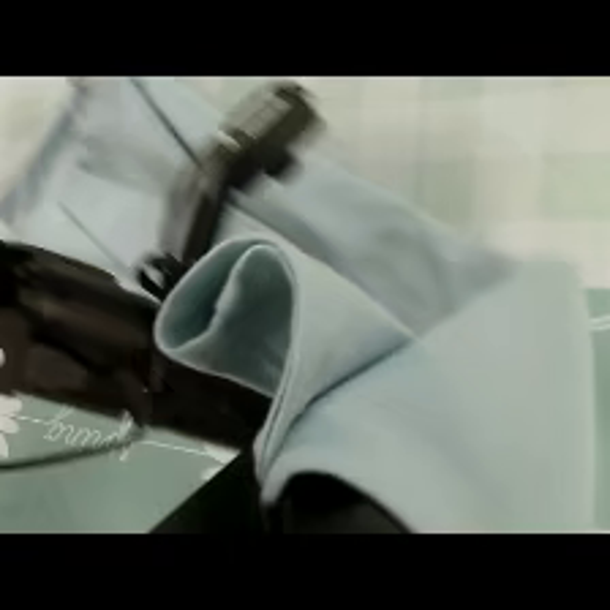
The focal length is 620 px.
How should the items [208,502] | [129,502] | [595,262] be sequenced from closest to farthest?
1. [208,502]
2. [595,262]
3. [129,502]

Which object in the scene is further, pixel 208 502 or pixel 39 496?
pixel 39 496

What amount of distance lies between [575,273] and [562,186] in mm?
53

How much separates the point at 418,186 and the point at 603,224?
0.112m

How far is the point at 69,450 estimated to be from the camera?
0.537 metres

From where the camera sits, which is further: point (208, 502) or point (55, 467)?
point (55, 467)

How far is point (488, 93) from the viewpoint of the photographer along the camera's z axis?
15.60 inches

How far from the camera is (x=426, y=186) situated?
0.408 m

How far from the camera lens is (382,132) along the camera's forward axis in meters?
0.425

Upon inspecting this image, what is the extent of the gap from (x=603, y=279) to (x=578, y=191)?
0.054m

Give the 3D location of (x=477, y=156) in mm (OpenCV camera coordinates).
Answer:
(134, -115, 394)

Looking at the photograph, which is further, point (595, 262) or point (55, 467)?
point (55, 467)

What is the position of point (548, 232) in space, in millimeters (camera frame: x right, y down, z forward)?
(168, -63, 371)

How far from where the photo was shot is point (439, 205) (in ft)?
1.318

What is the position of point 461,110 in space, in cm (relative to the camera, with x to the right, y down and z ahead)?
(12.7, -14.7, 40.2)

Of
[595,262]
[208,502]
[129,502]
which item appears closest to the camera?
[208,502]

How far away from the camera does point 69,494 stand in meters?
0.531

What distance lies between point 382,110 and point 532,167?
0.354 feet

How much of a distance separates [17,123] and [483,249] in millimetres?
433

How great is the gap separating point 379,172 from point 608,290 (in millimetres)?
160

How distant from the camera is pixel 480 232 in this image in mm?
389

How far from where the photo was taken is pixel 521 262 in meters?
0.376

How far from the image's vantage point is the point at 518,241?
1.241ft
